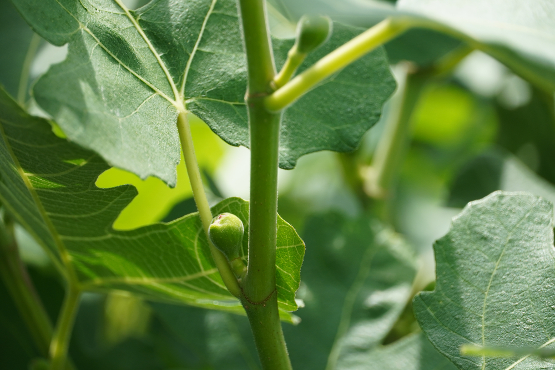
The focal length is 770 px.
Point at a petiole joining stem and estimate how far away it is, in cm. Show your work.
Location: (203, 202)
Edge pixels: (180, 111), (235, 295)
Size in pixels = √((235 - 180)² + (295 - 111)²) = 192 px
Actual size ≈ 6.7 cm
Depth = focal length · actual size / size in pixels = 770 · 6.7 / 192 = 26.9 cm
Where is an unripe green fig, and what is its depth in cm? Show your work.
Location: (227, 234)
Edge pixels: (222, 213), (232, 260)
Size in pixels = √((232 - 222)² + (260 - 213)²) = 48 px
Actual size ≈ 1.6 cm
Depth = focal length · actual size / size in pixels = 770 · 1.6 / 48 = 25.7 cm
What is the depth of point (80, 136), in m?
0.220
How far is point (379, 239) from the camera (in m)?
0.398
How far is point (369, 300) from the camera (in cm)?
38.6
